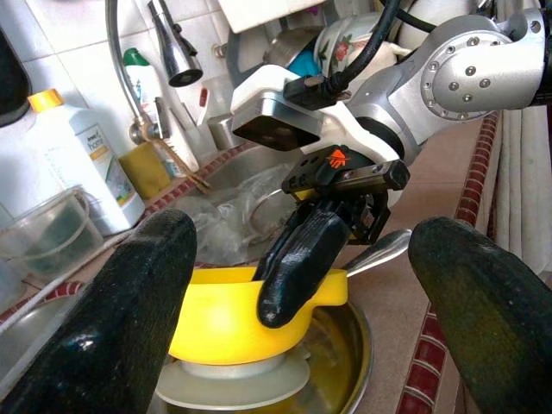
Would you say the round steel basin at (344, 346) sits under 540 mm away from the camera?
Yes

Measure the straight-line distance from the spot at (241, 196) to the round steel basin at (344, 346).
523 mm

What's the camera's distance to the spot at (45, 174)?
545 mm

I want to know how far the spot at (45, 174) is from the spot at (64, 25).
253 mm

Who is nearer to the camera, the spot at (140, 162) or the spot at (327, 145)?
The spot at (327, 145)

